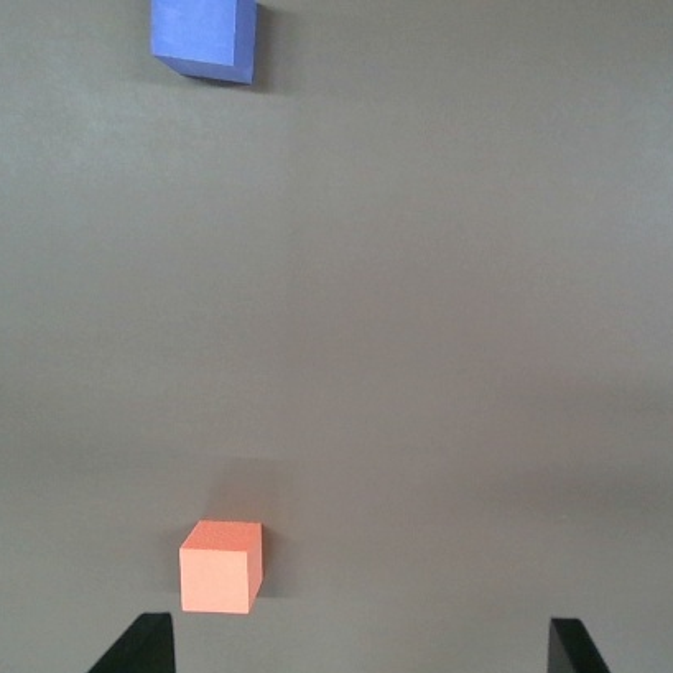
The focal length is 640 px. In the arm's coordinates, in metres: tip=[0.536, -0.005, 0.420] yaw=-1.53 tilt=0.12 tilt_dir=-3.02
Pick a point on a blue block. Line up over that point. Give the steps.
Blue block: at (201, 37)
Going straight down, the gripper lands at: (386, 353)
Gap right in the image ~ -0.127 m
Gap up in the image ~ 0.241 m
Image right, in the arm's axes = (cos(yaw), sin(yaw)) = (cos(-1.53), sin(-1.53)) = (0.041, -0.999)
Image up, in the arm's axes = (-sin(yaw), cos(yaw)) = (0.999, 0.041)
Move = gap right * image right + gap up * image up = -0.127 * (0.041, -0.999) + 0.241 * (0.999, 0.041) = (0.236, 0.137) m
New position = tip + move = (0.536, -0.005) + (0.236, 0.137) = (0.772, 0.132) m
Length of the move = sqrt(0.236**2 + 0.137**2) = 0.273 m
Lined up before the move (within 0.02 m)? 0.273 >= 0.02, so no
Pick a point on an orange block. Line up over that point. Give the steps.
Orange block: at (219, 555)
Going straight down, the gripper lands at: (386, 353)
Gap right in the image ~ -0.150 m
Gap up in the image ~ -0.169 m
Image right, in the arm's axes = (cos(yaw), sin(yaw)) = (cos(-1.53), sin(-1.53)) = (0.041, -0.999)
Image up, in the arm's axes = (-sin(yaw), cos(yaw)) = (0.999, 0.041)
Move = gap right * image right + gap up * image up = -0.150 * (0.041, -0.999) + (-0.169) * (0.999, 0.041) = (-0.175, 0.143) m
New position = tip + move = (0.536, -0.005) + (-0.175, 0.143) = (0.361, 0.138) m
Length of the move = sqrt((-0.175)**2 + 0.143**2) = 0.226 m
Lined up before the move (within 0.02 m)? 0.226 >= 0.02, so no
